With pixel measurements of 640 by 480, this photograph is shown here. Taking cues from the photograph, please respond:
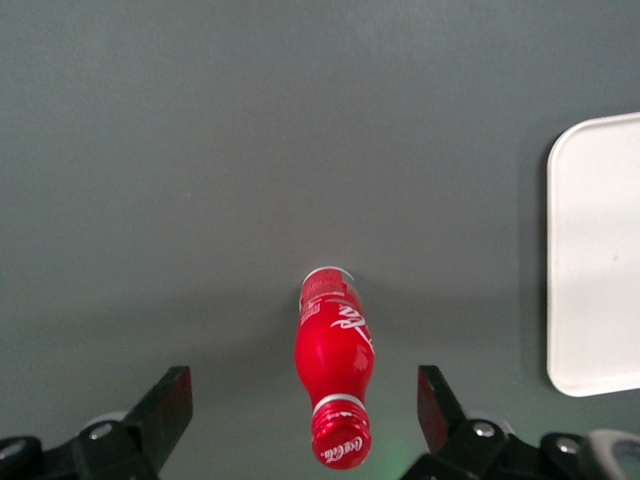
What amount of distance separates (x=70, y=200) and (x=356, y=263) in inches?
9.72

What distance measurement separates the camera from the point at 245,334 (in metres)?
0.355

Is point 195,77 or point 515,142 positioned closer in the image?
point 195,77

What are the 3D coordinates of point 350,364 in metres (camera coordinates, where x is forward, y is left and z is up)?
(0.217, -0.014, -0.070)

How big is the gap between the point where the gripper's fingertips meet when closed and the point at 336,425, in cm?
4.1

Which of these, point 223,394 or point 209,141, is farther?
point 223,394

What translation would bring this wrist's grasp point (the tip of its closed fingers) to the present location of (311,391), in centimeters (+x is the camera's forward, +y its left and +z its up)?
(6.1, -0.2, -3.2)

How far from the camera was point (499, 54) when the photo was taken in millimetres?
308

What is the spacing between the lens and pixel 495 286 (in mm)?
357

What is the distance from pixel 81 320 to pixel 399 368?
297 mm

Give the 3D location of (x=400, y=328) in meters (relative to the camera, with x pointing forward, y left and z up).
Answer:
(0.362, -0.071, -0.083)

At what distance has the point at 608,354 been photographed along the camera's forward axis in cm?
38.2

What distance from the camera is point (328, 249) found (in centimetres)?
34.0

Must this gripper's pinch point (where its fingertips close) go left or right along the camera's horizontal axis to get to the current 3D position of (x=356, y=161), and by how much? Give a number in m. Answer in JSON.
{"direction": "right", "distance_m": 0.036}

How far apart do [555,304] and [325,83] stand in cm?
29.4

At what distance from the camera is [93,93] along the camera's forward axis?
0.298 m

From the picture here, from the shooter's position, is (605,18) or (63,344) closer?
(605,18)

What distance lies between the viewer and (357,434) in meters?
0.175

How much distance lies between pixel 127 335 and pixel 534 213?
38.4 centimetres

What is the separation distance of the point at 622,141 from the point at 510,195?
10.5 centimetres

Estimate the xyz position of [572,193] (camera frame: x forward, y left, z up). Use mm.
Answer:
(339, -220, 42)

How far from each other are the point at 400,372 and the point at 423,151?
21.0 cm

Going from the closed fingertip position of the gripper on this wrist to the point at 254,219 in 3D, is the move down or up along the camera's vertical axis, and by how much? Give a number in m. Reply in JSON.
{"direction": "up", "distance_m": 0.071}

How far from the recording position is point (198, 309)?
13.64 inches

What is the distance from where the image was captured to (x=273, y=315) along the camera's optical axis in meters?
0.352
